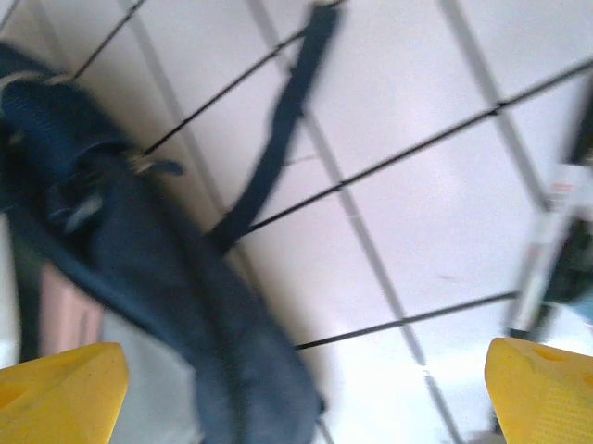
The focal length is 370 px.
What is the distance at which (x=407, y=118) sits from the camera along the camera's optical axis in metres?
0.216

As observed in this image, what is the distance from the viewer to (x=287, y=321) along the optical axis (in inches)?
11.29

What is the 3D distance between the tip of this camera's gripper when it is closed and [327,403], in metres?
0.221

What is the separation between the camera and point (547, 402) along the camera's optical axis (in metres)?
0.071

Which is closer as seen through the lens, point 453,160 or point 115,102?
point 453,160

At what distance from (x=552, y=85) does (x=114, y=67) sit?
32.2cm

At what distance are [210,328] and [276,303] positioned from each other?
2.87 inches

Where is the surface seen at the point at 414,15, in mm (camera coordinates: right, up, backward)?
(66, 118, -203)

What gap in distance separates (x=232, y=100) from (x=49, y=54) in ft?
0.716

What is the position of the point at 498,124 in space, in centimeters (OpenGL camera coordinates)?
(10.9, 5.5, -19.5)

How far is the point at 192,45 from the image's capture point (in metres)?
0.273

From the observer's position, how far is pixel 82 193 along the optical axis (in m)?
0.239

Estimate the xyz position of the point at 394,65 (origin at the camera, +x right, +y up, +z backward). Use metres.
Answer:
(0.057, 0.094, -0.213)

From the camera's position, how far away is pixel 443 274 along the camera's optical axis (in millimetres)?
225

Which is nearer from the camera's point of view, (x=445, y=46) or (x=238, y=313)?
(x=445, y=46)

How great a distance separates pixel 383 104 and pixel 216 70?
12.8 cm

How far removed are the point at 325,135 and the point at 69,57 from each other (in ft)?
0.878

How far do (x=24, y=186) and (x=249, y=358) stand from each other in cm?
19.4

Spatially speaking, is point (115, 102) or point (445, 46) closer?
point (445, 46)

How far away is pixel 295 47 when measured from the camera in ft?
0.780

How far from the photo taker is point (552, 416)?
0.069 metres

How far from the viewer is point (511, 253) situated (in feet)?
0.674

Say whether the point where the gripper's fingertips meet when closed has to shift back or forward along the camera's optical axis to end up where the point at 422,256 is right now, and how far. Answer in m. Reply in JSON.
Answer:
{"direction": "forward", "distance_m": 0.136}

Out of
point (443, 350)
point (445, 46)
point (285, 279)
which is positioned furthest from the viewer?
point (285, 279)

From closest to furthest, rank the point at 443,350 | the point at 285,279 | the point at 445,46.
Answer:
the point at 445,46, the point at 443,350, the point at 285,279

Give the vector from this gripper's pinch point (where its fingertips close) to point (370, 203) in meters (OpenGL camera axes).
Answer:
(0.046, 0.049, -0.144)

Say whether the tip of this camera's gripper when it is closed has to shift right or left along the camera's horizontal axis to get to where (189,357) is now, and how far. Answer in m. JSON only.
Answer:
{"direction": "left", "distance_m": 0.066}
